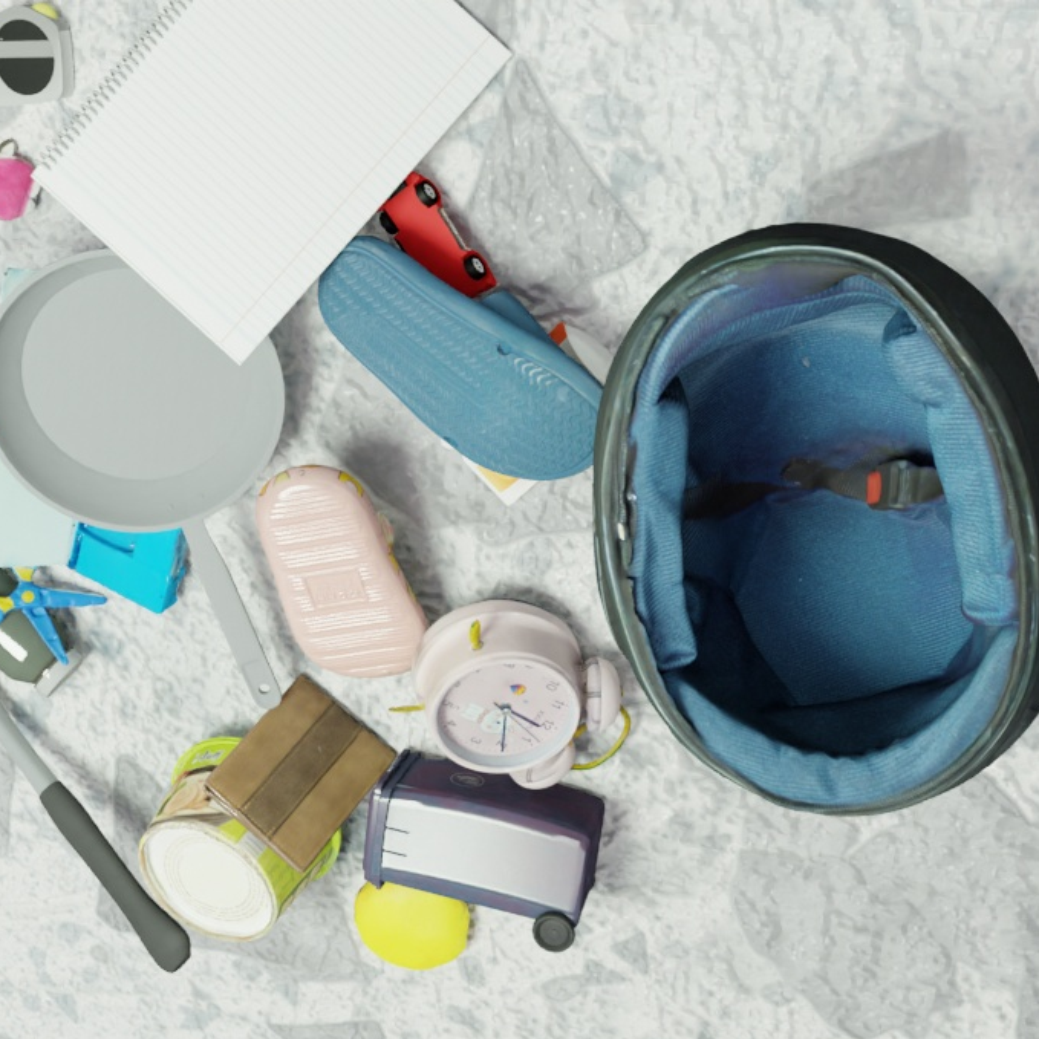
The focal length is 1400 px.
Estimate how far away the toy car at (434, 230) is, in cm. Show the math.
Endpoints: (396, 188), (485, 293)
Physical span: about 8.7 cm
Apparent span = sqrt((485 - 396)^2 + (293 - 188)^2) = 138 px
Distance = focal length * physical span / apparent span = 1400 * 8.7 / 138 = 88.3 cm
